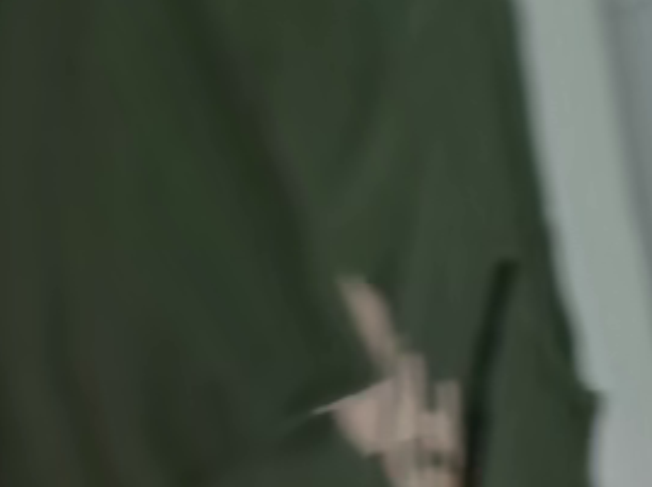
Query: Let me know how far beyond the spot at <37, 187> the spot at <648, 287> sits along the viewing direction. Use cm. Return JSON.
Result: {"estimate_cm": 76.7}
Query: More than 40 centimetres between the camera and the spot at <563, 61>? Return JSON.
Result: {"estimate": true}
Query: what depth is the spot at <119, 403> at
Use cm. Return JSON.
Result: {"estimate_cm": 26.7}
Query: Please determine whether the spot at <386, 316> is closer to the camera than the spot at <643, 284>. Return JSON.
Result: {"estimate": true}
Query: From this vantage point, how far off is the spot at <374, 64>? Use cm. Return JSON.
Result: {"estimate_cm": 49.1}
